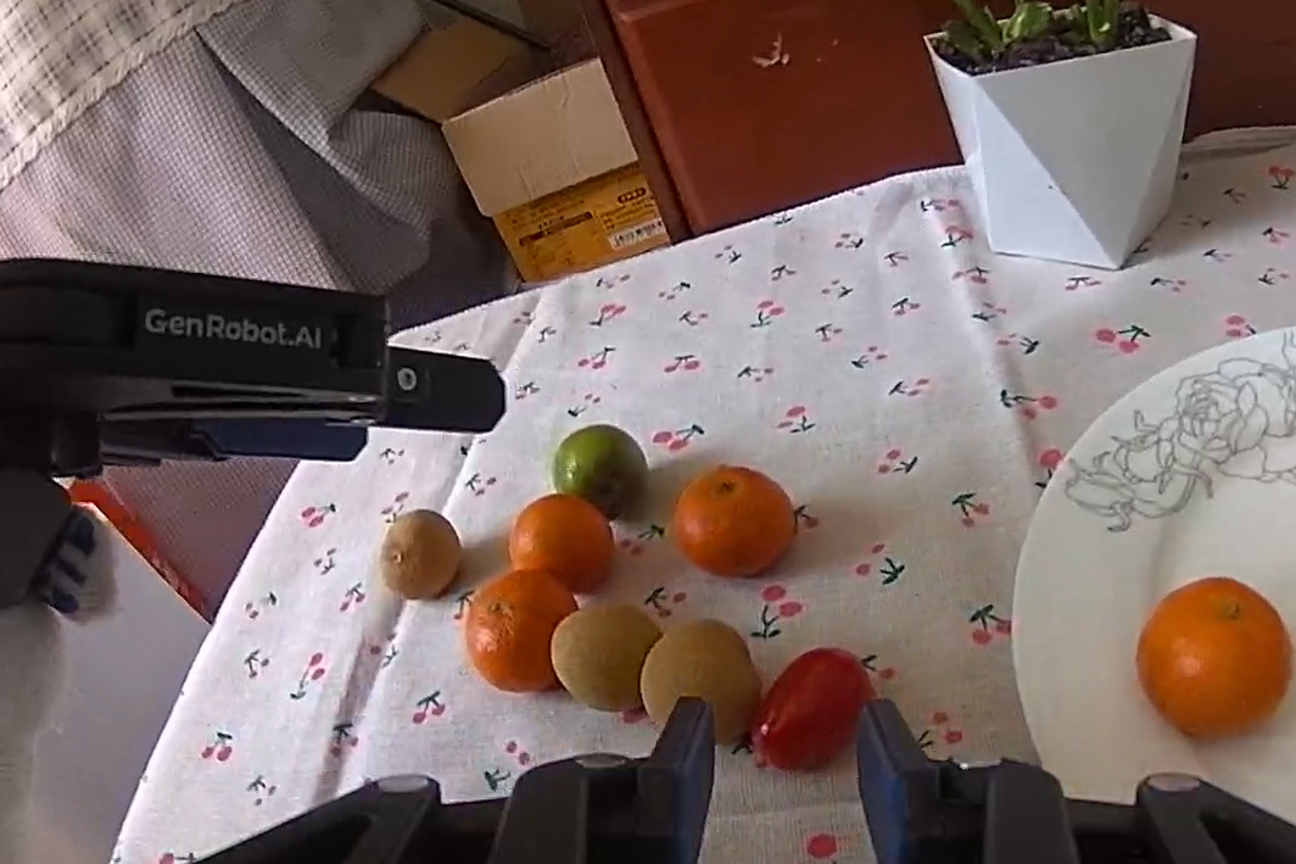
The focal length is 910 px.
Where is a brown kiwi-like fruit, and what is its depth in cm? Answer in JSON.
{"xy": [703, 658], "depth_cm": 20.2}
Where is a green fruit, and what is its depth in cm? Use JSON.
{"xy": [602, 466], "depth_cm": 26.6}
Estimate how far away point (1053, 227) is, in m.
0.317
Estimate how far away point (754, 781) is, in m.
0.199
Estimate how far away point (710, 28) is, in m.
0.348
